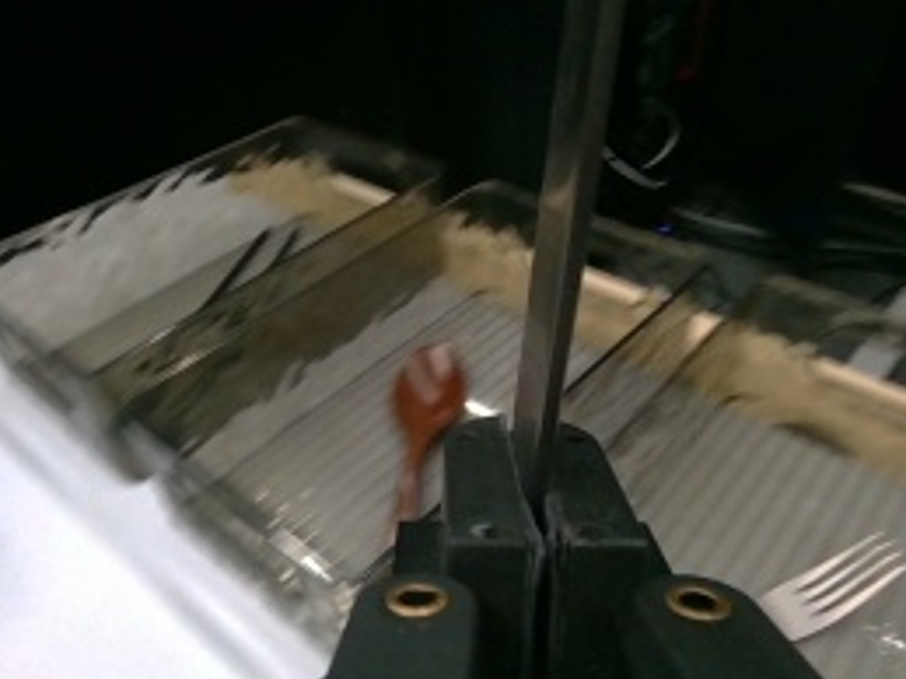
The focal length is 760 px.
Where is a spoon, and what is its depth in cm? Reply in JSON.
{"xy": [428, 393], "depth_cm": 41.2}
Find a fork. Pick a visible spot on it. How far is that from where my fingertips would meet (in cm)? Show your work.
Where the fingertips would meet: at (496, 464), depth ≈ 11.2 cm
Fork: at (837, 586), depth ≈ 33.1 cm
Ahead = object depth - fingertip depth = 33.1 - 11.2 = 21.9 cm
Right of the fingertips ≈ 16.7 cm
Down from the fingertips ≈ 6.6 cm
Total distance = sqrt(ahead^2 + right^2 + down^2) = sqrt(21.9^2 + 16.7^2 + 6.6^2) = 28.3 cm
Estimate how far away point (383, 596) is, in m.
0.069
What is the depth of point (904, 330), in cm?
34.9
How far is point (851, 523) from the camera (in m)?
0.357
